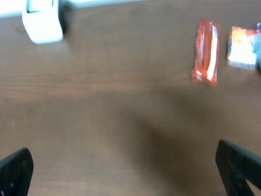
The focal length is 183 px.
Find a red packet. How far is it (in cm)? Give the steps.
Pixel: (206, 51)
Edges: (196, 51), (218, 53)
Size in the image = sqrt((218 - 196)^2 + (53 - 51)^2) = 22 px
Actual size: about 4.1 cm
Distance = focal length * actual size / size in the image = 183 * 4.1 / 22 = 34.1 cm
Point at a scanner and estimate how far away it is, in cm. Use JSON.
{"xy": [43, 17], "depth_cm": 43.1}
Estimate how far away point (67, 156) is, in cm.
29.7
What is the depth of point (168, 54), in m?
0.399
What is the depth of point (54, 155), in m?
0.301
